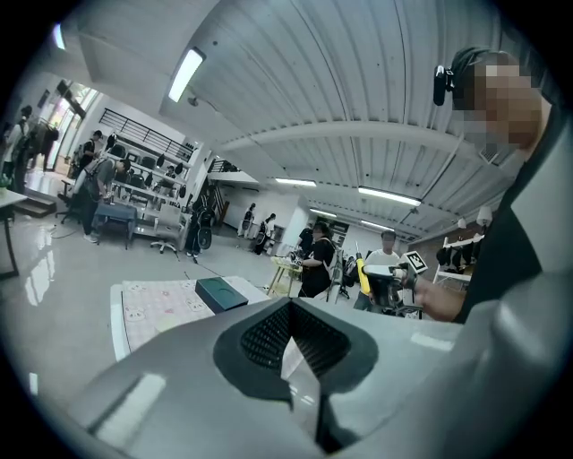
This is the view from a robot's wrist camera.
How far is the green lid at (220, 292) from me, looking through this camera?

0.563 metres.

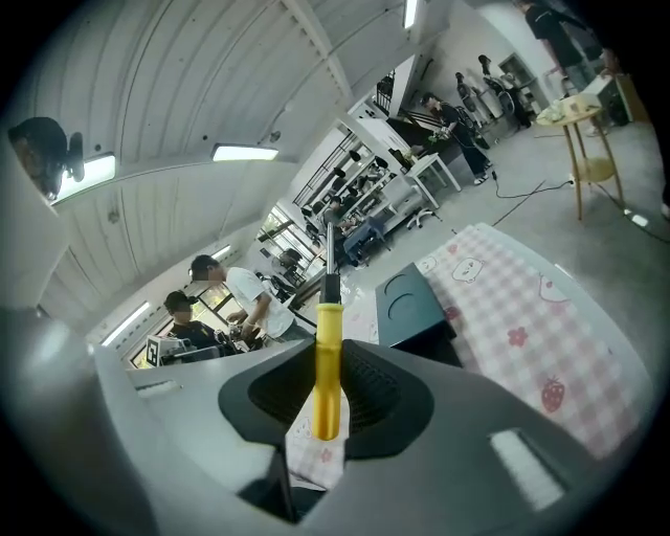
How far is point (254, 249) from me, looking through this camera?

5.840 metres.

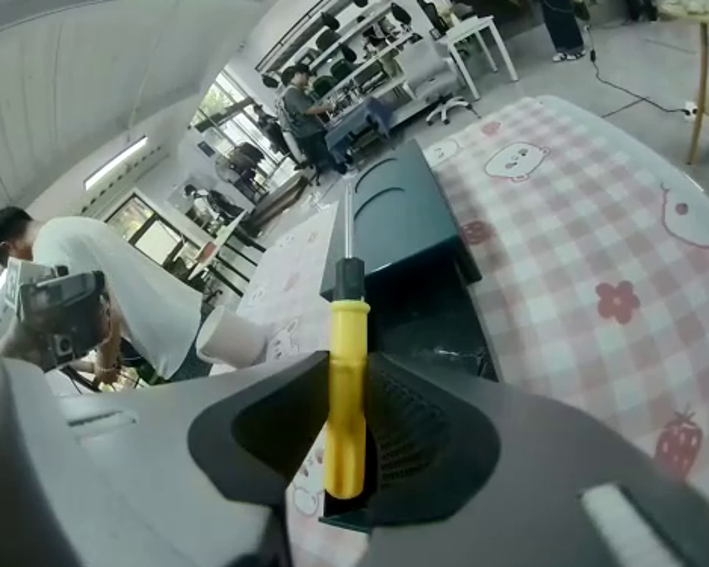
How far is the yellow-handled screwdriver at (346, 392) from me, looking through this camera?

0.108 metres.

